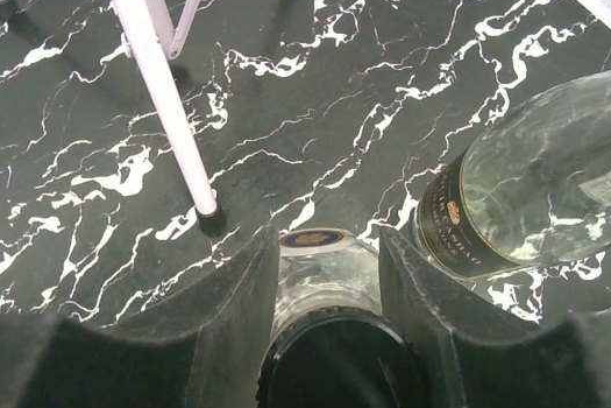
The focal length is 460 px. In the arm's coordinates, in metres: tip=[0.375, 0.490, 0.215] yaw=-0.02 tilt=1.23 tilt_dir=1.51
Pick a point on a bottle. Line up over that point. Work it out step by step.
Bottle: at (583, 164)
Spot straight below the gripper: (302, 301)
Gap right in the picture ≈ 0.100 m
Gap up in the picture ≈ 0.034 m
Picture right, in the arm's axes = (cos(yaw), sin(yaw)) = (cos(-0.02), sin(-0.02)) = (1.000, -0.020)
Picture up, in the arm's axes = (-sin(yaw), cos(yaw)) = (0.020, 1.000)
Move = gap right × picture right + gap up × picture up = 0.100 × (1.000, -0.020) + 0.034 × (0.020, 1.000) = (0.101, 0.032) m
Target = tip + move = (0.375, 0.490) + (0.101, 0.032) = (0.476, 0.522) m
Distance to move = √(0.101² + 0.032²) = 0.106 m
Lined up already (within 0.02 m)? 0.106 ≥ 0.02, so no
